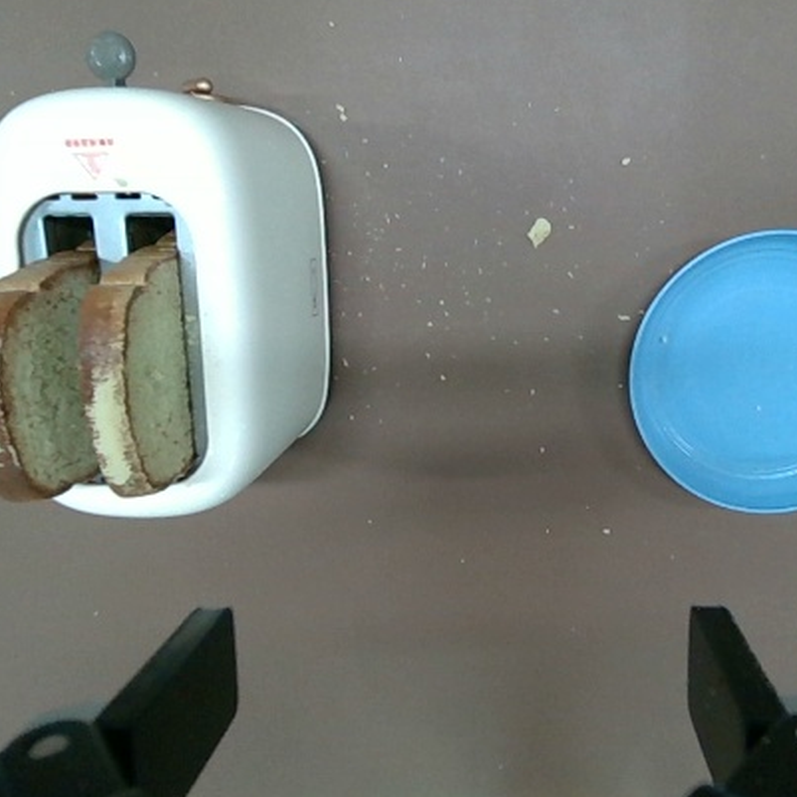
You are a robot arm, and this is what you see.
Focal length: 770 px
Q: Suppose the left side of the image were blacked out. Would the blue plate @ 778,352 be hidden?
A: No.
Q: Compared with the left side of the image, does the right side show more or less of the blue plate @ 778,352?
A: More.
